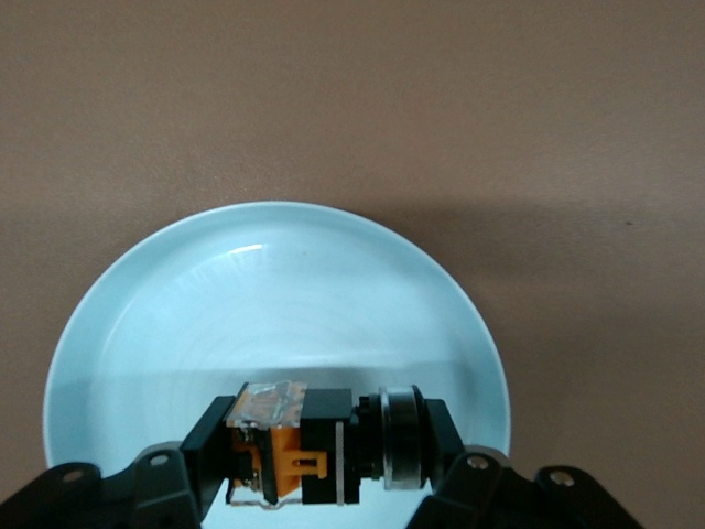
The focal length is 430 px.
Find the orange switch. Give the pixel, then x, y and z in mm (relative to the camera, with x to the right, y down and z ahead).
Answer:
[290, 453], at (-21, 57, 133)

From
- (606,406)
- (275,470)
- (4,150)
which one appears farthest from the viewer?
(606,406)

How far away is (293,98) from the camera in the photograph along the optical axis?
17.4cm

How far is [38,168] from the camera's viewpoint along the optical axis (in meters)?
0.17

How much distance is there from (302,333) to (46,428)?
0.10 m

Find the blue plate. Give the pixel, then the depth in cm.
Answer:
[275,297], 17.5 cm

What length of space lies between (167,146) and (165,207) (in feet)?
0.08

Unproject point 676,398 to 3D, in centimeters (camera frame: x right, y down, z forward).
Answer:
(14.7, 5.9, 19.4)

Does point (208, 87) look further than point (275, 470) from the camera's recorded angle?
Yes

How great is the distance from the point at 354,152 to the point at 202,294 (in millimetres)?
86

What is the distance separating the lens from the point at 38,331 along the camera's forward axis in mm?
180

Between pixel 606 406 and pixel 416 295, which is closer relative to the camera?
pixel 416 295

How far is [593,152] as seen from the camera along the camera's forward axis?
0.18m

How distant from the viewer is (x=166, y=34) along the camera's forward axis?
169 millimetres

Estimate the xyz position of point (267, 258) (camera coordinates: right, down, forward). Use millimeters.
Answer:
(-36, -4, 172)

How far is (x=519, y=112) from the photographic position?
0.583 ft

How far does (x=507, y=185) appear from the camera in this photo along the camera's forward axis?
0.594 ft

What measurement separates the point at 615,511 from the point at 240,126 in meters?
0.17

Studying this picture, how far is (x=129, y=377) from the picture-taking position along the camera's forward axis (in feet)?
0.58
